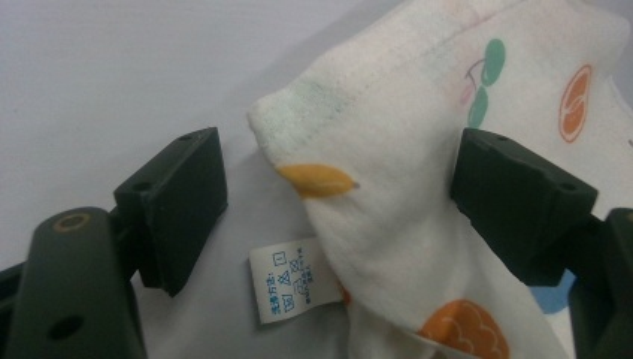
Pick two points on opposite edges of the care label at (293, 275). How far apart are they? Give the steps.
True size: about 2.0 cm
Endpoints: (286, 243), (302, 312)
Size in the image = sqrt((302 - 286)^2 + (312 - 243)^2) = 71 px
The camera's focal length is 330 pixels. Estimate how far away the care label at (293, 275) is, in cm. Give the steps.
Distance from the camera = focal length * true size / size in the image = 330 * 2.0 / 71 = 9.3 cm
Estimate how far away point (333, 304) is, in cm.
10.2
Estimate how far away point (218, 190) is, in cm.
8.7
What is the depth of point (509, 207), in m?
0.07
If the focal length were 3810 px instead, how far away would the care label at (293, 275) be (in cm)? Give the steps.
Distance from the camera = focal length * true size / size in the image = 3810 * 2.0 / 71 = 107.3 cm
